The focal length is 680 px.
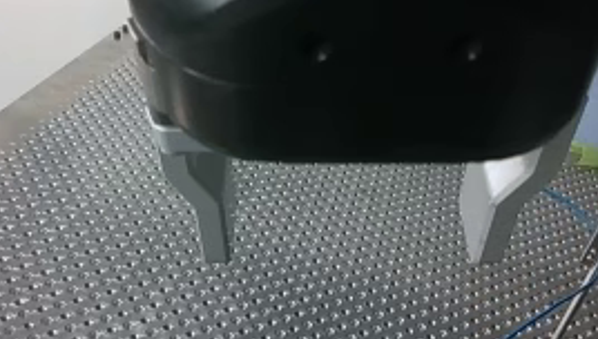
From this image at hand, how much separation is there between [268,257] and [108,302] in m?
0.161

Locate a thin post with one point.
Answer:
[574, 311]

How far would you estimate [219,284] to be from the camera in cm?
61.4

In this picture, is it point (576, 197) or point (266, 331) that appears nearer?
point (266, 331)

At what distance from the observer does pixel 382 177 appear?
0.827 metres

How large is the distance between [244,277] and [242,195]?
13.5 centimetres

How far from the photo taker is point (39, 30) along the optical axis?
163.1 centimetres

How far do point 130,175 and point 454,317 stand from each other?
14.54 inches

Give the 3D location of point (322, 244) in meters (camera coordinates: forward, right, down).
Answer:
(0.692, 0.024, 0.077)

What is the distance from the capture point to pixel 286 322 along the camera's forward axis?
23.11 inches

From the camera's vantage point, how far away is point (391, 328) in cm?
60.6

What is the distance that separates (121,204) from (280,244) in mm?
166

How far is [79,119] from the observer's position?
0.810m

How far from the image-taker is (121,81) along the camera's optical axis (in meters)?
0.910

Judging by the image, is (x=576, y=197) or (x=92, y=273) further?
(x=576, y=197)

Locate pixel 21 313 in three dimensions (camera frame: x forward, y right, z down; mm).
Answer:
(543, -224, 116)

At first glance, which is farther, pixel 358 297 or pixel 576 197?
pixel 576 197

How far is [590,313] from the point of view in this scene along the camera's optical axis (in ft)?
2.217
